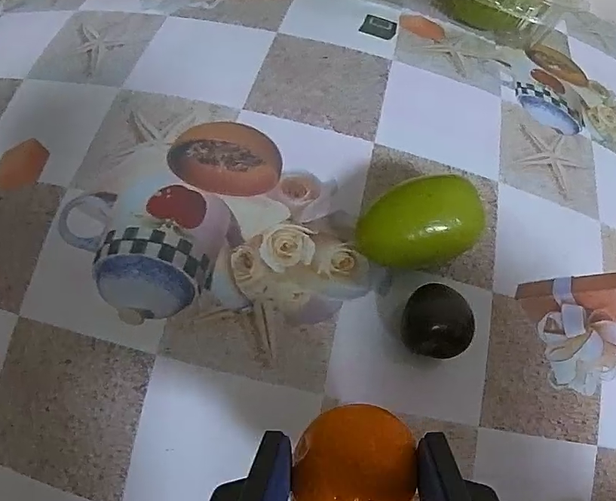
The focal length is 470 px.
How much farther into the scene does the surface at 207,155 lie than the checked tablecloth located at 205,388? Close to 1.6 in.
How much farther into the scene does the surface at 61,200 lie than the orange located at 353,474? Close to 3.5 in.
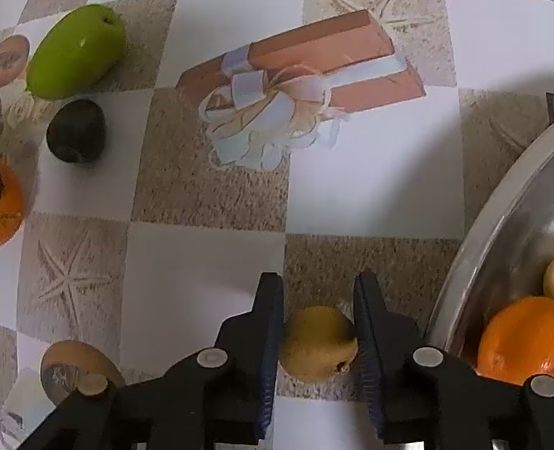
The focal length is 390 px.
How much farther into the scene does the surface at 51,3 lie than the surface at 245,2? Close to 1.2 in.
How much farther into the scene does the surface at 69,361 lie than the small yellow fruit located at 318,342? Close to 1.5 in.
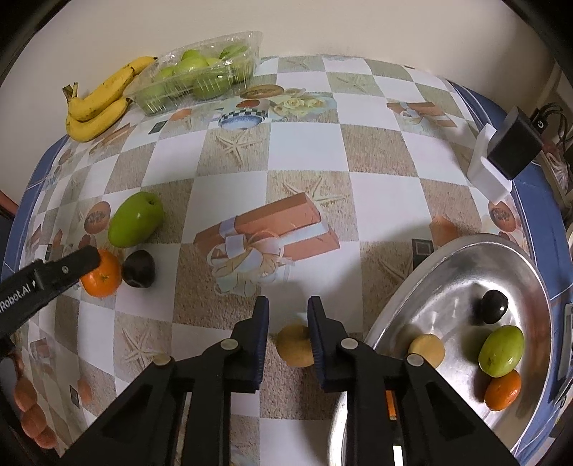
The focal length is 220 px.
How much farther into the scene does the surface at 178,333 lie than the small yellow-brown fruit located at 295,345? Close to 1.0 in.
